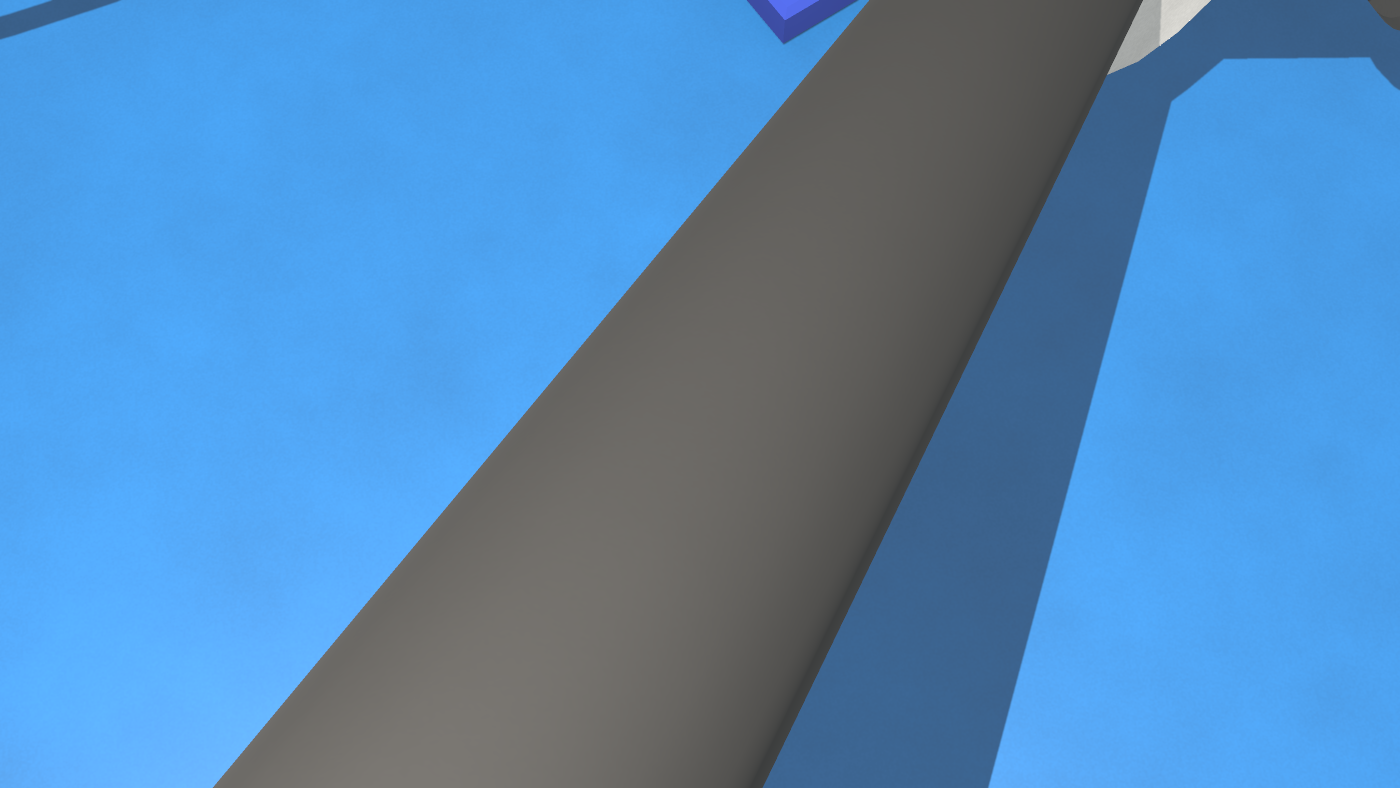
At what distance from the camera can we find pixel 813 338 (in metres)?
0.236

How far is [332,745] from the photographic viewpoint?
0.170 metres

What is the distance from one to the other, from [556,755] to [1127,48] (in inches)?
12.81

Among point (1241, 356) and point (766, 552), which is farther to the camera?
point (1241, 356)

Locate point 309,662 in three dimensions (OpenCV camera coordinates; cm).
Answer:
(-9.2, 6.3, 49.5)

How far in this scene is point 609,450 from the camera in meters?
0.208

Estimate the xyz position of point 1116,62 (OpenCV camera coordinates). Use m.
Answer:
(0.092, -0.073, 0.464)

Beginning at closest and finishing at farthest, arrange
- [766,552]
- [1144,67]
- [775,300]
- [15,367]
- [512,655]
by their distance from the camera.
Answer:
[512,655]
[766,552]
[775,300]
[15,367]
[1144,67]

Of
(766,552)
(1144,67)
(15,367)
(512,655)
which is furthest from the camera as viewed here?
(1144,67)

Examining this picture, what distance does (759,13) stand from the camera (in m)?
0.566

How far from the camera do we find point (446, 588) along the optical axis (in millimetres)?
190

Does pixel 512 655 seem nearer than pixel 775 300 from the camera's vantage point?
Yes

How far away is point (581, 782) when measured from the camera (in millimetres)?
172

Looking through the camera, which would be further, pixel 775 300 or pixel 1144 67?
pixel 1144 67

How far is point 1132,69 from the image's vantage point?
0.563 meters

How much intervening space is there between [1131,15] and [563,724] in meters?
0.257

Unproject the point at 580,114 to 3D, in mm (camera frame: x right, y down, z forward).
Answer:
(-32, -74, 556)

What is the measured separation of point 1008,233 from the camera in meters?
0.294

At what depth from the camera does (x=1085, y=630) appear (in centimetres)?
50.0

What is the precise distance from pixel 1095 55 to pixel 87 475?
280mm

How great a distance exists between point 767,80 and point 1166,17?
129 mm

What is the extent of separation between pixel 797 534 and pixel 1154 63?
382mm
